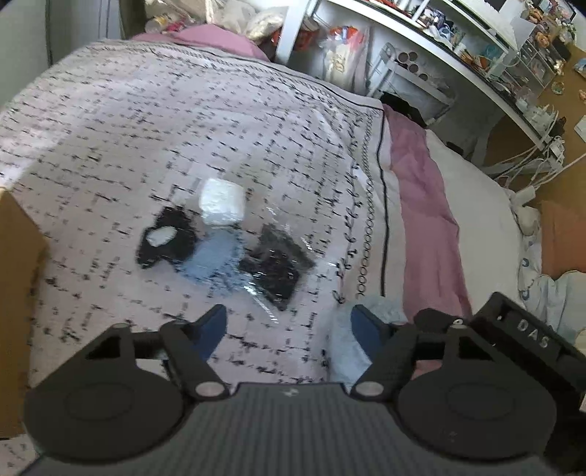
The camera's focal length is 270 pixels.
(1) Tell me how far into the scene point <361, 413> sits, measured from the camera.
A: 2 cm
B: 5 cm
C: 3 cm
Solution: B
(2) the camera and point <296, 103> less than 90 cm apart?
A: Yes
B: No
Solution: A
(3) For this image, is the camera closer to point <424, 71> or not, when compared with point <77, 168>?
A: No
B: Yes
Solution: A
